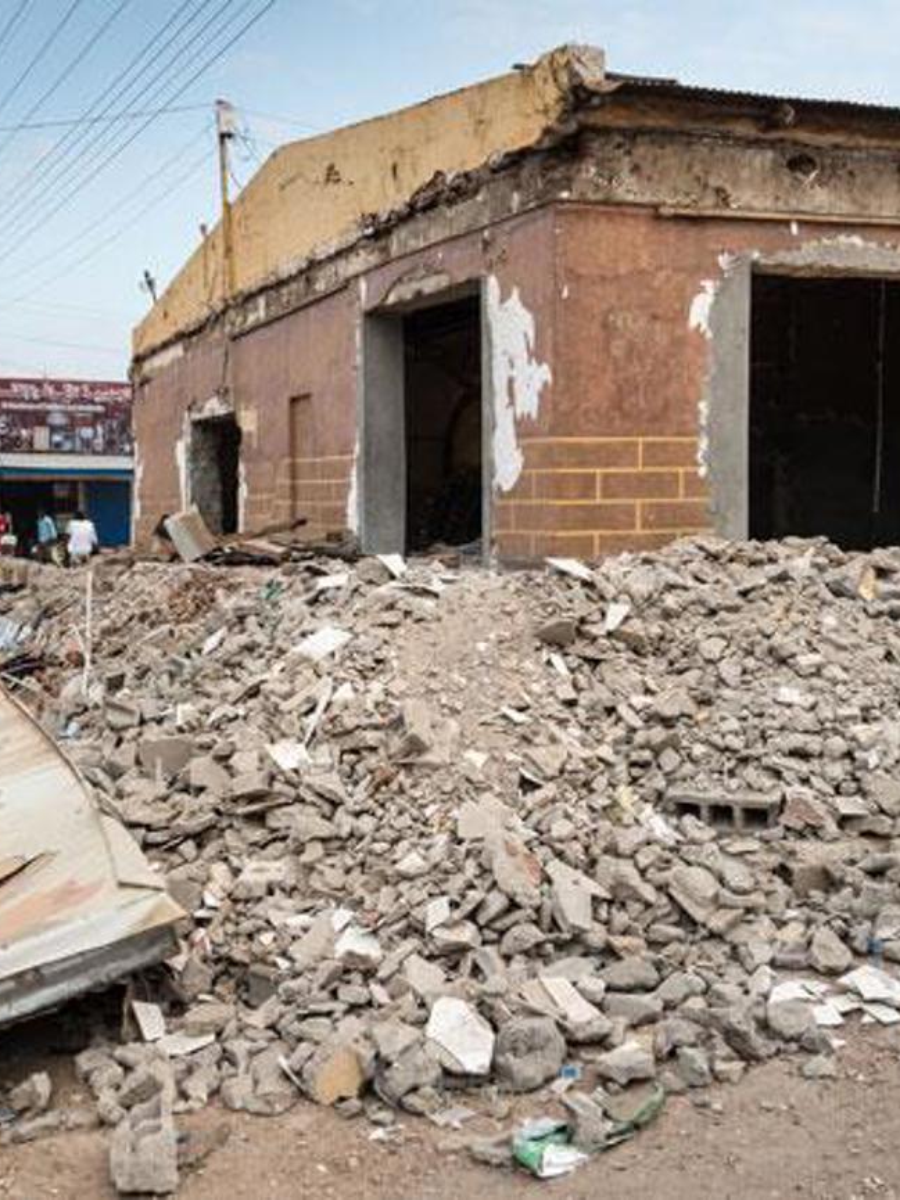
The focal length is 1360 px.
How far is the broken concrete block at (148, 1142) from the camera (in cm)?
414.1
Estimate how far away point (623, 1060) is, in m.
4.598
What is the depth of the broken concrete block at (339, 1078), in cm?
465.6
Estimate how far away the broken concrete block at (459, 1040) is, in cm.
477.0
